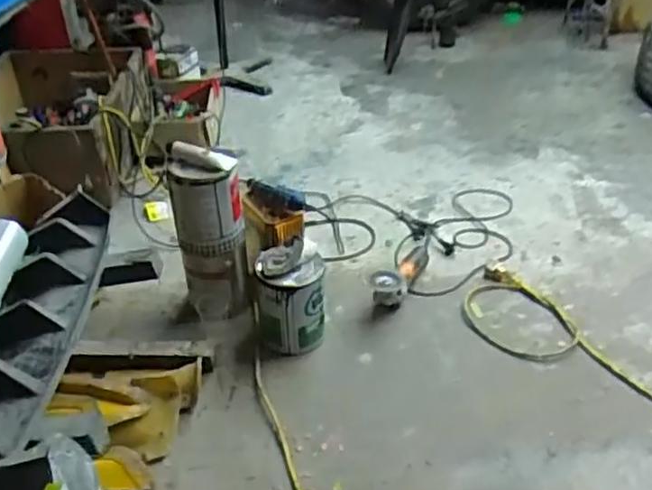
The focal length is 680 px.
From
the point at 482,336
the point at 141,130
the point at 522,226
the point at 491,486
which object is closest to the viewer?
the point at 491,486

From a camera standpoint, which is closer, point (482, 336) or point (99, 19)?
point (482, 336)

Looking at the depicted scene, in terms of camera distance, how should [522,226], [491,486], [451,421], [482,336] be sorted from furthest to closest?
[522,226] → [482,336] → [451,421] → [491,486]

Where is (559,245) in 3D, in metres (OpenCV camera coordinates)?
(0.676, 0.007, 2.019)

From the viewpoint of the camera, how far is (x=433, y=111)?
9.406ft

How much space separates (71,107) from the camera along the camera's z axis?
230.3cm

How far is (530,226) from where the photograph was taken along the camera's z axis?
2098 millimetres

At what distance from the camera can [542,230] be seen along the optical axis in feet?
6.84

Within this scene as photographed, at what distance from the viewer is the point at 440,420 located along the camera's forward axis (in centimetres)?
148.4

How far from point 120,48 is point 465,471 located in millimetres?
1994

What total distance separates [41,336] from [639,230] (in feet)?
5.63

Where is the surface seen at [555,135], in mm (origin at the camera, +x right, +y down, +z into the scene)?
(852, -400, 2616)

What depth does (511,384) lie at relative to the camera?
61.74 inches

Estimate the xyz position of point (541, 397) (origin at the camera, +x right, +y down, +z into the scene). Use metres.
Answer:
(0.481, 0.343, 1.525)

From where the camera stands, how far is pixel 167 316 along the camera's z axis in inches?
71.48

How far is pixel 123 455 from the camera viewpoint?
1.36m

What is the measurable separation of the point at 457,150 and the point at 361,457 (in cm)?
152.2

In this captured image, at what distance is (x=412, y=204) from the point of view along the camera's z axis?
2.27 meters

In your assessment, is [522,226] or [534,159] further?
[534,159]

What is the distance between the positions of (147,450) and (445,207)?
1.27m

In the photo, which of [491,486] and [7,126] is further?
[7,126]

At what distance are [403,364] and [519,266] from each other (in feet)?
1.68

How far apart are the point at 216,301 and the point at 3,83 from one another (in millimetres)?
1364
